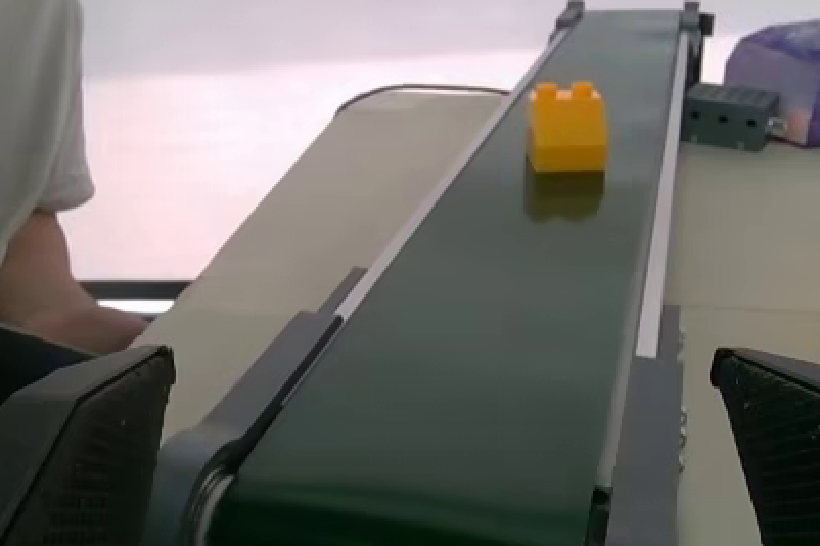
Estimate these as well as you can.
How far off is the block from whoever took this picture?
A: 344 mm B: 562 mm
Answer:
A
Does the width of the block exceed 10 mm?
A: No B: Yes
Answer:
B
